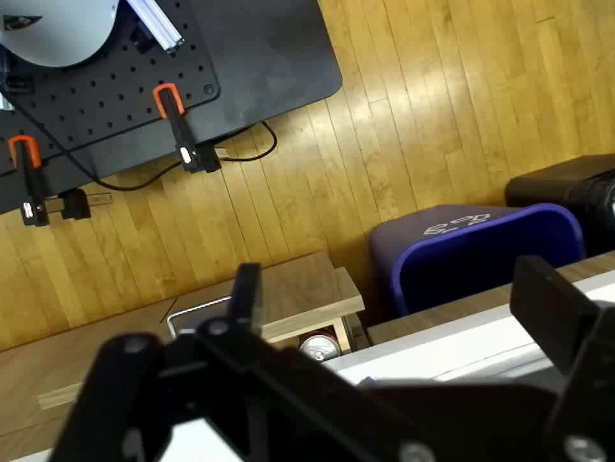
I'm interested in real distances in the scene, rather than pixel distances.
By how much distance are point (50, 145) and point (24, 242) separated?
96.5cm

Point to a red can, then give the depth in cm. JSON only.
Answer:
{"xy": [320, 346], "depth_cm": 63.8}

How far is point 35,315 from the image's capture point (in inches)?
54.60

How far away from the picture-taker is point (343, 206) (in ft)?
4.577

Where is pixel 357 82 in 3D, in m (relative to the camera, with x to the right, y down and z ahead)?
(0.141, -0.424, 1.344)

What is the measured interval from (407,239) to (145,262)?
77.0cm

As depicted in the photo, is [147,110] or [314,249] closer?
[147,110]

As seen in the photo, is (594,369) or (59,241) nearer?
(594,369)

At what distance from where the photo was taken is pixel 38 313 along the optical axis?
1387mm

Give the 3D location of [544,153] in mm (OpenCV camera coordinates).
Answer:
(715, -233, 1433)

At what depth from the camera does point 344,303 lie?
0.631m

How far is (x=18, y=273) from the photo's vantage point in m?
1.366

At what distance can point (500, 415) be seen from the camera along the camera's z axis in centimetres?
8.9

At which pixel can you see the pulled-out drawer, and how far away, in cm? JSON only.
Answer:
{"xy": [299, 288], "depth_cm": 71.1}

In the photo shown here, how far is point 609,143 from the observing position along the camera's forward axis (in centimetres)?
144.7

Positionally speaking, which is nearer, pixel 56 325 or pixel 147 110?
pixel 147 110

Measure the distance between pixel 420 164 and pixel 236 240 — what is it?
59.0cm

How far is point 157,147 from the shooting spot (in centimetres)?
56.2

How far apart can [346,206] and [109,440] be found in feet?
4.354
